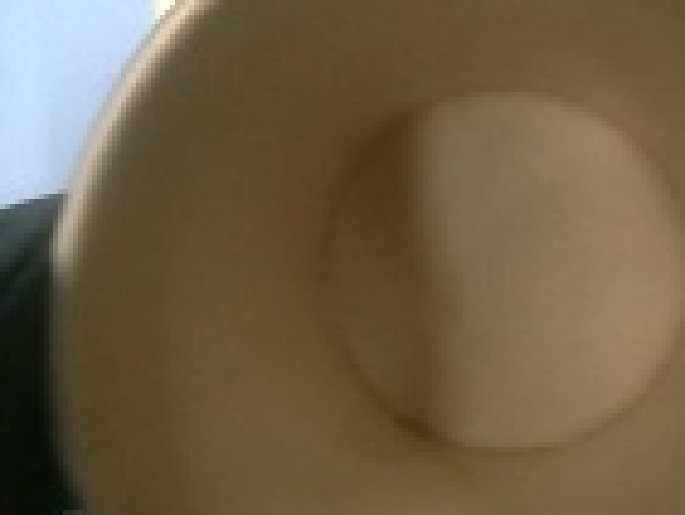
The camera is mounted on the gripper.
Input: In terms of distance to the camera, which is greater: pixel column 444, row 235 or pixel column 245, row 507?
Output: pixel column 444, row 235
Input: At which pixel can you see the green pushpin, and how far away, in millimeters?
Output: not in frame
